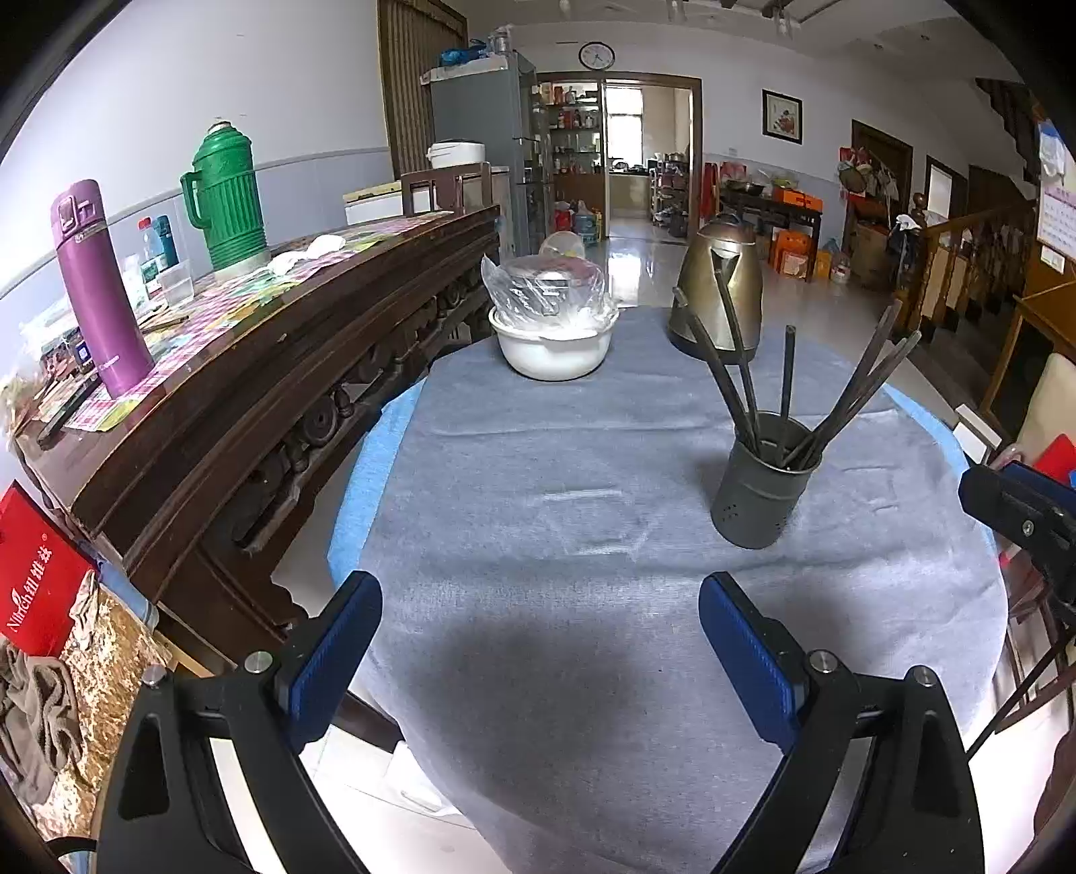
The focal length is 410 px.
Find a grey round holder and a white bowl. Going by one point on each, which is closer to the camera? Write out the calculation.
Grey round holder: pixel (756, 499), depth ~ 30.1 cm
White bowl: pixel (539, 359), depth ~ 53.3 cm
Comparison: 30.1 < 53.3
Closer: grey round holder
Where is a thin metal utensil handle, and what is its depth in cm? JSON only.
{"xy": [726, 386], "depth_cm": 25.5}
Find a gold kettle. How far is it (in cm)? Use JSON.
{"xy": [726, 238], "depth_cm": 49.5}
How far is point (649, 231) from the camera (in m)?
4.208
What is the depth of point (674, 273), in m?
2.949
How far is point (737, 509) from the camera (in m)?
0.324
